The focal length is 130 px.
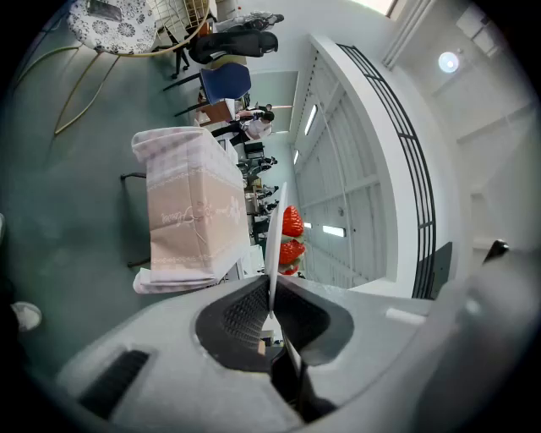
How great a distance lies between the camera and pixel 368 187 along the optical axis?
1.959m

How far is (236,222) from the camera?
0.769m

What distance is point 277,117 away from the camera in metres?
4.154

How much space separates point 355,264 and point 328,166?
8.698 feet

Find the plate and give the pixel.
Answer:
[275,242]

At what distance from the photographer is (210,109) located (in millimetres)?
1443

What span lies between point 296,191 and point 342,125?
2.903m

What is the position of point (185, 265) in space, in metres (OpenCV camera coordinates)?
(-0.327, 0.201, 0.418)

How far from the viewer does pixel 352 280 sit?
2.445m

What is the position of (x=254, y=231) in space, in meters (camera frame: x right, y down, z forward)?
(-0.645, 0.676, 4.901)

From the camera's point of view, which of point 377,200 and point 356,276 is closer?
point 377,200

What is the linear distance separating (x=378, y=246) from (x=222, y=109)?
338.8 centimetres

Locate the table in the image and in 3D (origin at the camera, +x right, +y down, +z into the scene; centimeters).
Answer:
(191,211), at (-28.7, -1.1, 42.0)

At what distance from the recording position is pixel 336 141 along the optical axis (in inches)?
101.48

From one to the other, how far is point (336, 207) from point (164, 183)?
3581 millimetres

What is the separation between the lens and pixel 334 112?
2.307 meters

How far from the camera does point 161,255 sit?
1.394 ft

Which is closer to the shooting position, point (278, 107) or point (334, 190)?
point (334, 190)

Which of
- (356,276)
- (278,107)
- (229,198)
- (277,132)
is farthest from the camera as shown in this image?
(277,132)
